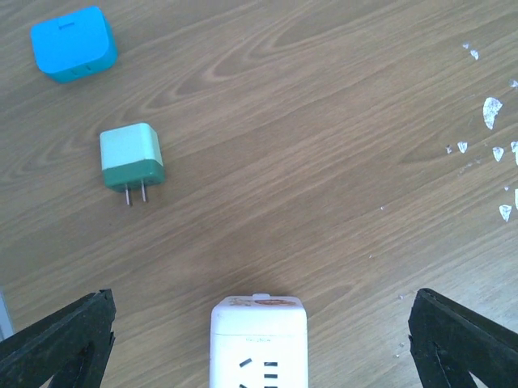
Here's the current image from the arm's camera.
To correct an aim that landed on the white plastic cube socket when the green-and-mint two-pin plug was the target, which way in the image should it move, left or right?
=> Left
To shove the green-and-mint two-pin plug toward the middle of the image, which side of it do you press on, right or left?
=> Left
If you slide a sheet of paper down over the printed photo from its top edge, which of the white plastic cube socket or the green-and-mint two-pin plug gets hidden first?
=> The green-and-mint two-pin plug
